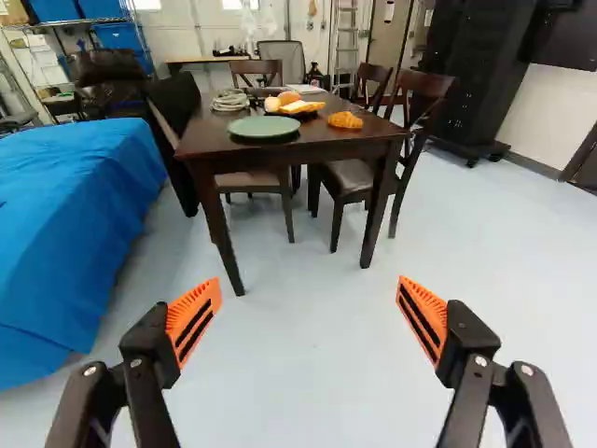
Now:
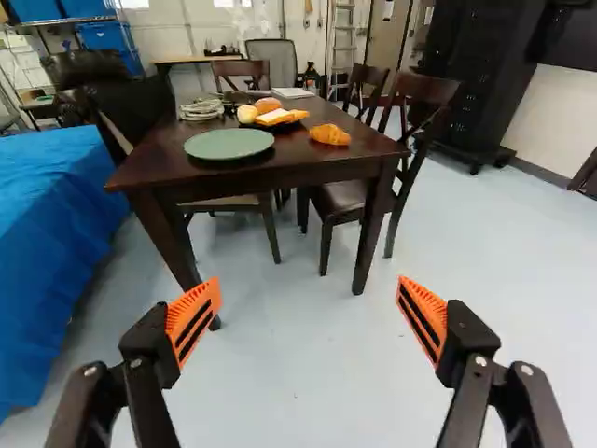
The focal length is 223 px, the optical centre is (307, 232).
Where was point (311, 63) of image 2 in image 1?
[314, 64]
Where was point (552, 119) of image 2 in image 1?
[544, 115]
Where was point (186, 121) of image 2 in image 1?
[217, 111]
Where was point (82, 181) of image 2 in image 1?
[118, 166]
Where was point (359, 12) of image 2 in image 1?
[361, 14]
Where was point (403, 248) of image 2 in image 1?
[405, 233]
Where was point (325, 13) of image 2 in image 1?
[328, 15]
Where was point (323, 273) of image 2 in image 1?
[333, 251]
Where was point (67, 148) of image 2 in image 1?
[101, 138]
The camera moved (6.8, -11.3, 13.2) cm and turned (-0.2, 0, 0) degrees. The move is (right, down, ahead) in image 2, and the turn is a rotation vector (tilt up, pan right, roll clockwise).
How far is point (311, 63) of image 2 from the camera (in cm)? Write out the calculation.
Same point in image 1: (314, 64)
Lens distortion: small
Corrected for the turn = (314, 64) rotated by (0.2, 0, 0) degrees = (314, 63)
Shift in x = 314 − 311 = 3 px, too small to triangulate
Estimated depth ≈ 402.7 cm
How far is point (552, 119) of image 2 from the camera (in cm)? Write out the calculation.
Same point in image 1: (544, 115)
Lens distortion: too large to triangulate
Estimated depth ≈ 186.0 cm
